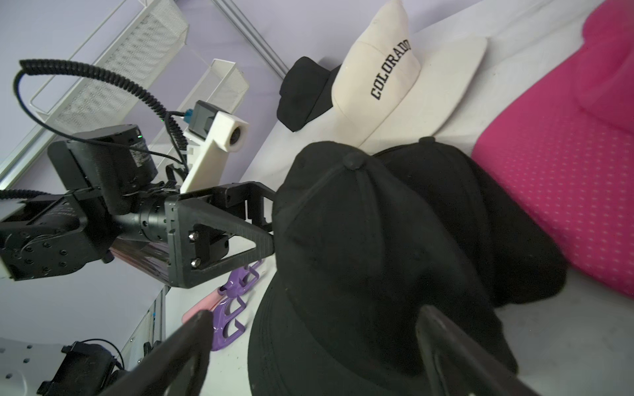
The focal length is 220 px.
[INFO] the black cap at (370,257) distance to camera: 129 mm
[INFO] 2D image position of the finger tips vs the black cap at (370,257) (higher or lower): lower
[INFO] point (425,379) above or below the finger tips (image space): below
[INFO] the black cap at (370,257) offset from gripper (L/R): right: 32 mm
